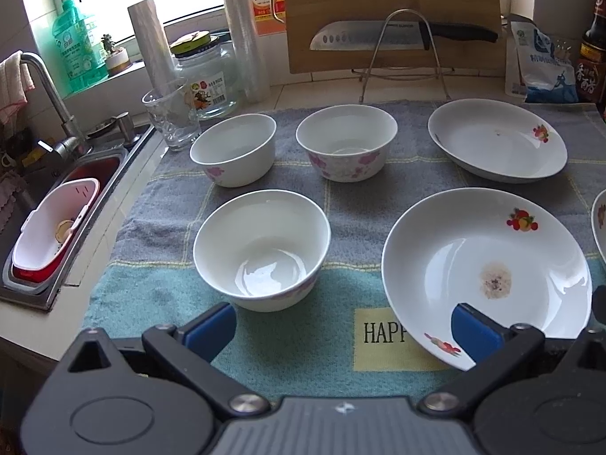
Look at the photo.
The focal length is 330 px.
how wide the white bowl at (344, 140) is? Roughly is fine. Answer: 10 centimetres
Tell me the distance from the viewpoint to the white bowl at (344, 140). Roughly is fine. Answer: 40 centimetres
